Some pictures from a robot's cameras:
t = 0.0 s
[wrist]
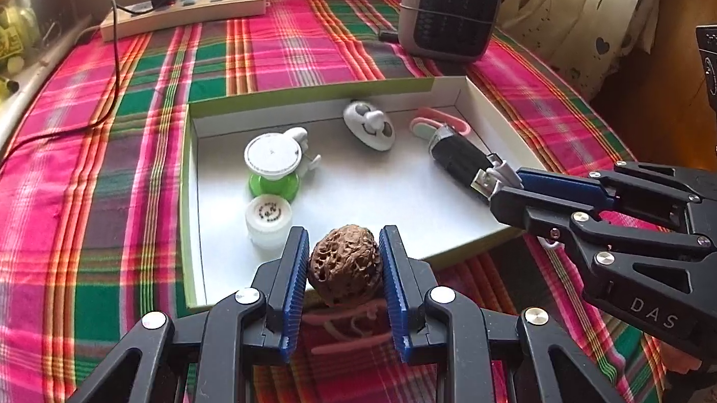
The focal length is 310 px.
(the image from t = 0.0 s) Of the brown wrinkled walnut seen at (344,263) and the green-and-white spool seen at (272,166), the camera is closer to the brown wrinkled walnut.
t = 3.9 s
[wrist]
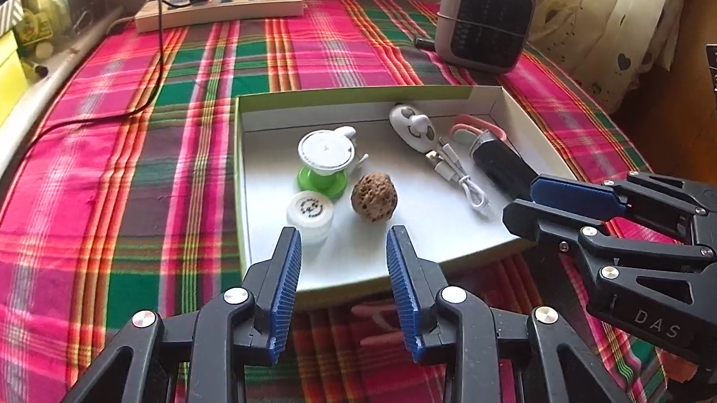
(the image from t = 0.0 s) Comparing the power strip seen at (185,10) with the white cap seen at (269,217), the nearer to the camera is the white cap.
